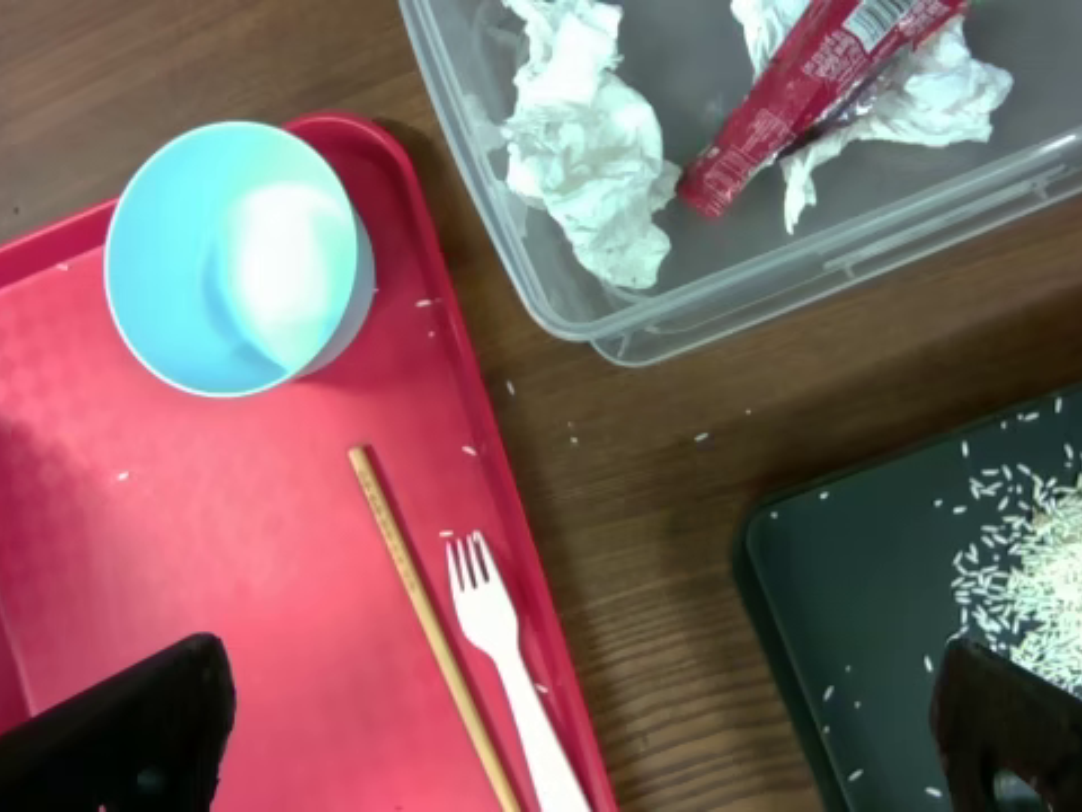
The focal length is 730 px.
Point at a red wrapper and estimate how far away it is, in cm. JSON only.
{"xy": [814, 93], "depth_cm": 29.1}
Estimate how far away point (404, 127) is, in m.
0.35
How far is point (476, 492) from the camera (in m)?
0.34
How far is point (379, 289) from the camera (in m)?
0.35
